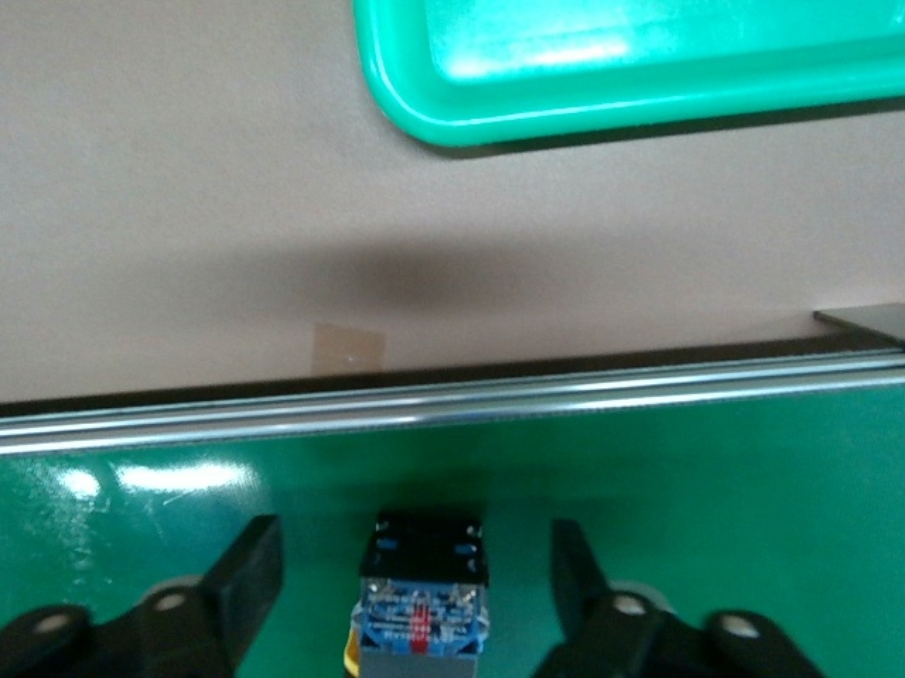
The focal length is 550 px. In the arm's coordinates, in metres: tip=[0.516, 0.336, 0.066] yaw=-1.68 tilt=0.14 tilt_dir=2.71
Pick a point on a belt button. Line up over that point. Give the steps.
Belt button: at (422, 586)
Spot straight below the gripper: (420, 540)
Gap right in the image ≈ 0.002 m
Gap up in the image ≈ -0.008 m
Image right, in the arm's axes = (cos(yaw), sin(yaw)) = (cos(-1.68), sin(-1.68)) = (-0.109, -0.994)
Image up, in the arm's axes = (-sin(yaw), cos(yaw)) = (0.994, -0.109)
Move = gap right × image right + gap up × image up = 0.002 × (-0.109, -0.994) + (-0.008) × (0.994, -0.109) = (-0.008, -0.001) m
New position = tip + move = (0.516, 0.336) + (-0.008, -0.001) = (0.508, 0.335) m
Distance to move = √((-0.008)² + (-0.001)²) = 0.008 m
Lined up before moving (within 0.02 m)? 0.008 < 0.02, so yes
